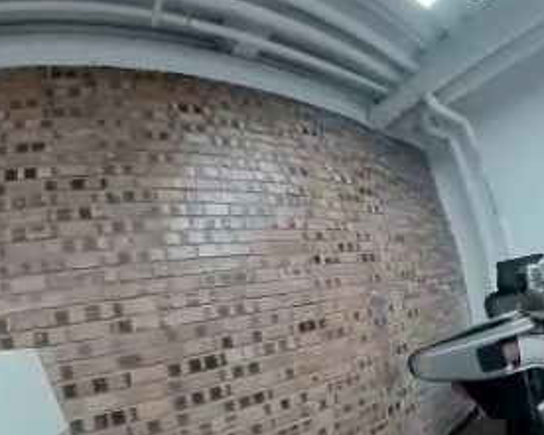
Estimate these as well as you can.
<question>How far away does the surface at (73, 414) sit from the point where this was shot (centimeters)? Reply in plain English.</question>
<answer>Roughly 62.2 cm.</answer>
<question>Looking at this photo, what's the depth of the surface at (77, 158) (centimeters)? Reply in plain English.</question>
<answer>I'd estimate 102.2 cm.</answer>
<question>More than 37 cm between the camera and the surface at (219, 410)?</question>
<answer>Yep</answer>
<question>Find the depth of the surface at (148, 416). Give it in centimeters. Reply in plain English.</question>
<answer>74.9 cm.</answer>
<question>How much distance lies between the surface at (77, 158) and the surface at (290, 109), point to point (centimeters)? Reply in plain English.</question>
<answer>About 127.8 cm apart.</answer>
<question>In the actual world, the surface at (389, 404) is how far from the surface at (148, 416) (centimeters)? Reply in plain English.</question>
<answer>Around 130.9 cm, point to point.</answer>
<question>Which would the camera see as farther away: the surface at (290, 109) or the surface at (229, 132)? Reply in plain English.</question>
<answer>It would be the surface at (290, 109).</answer>
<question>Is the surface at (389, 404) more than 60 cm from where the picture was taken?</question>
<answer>Yep</answer>
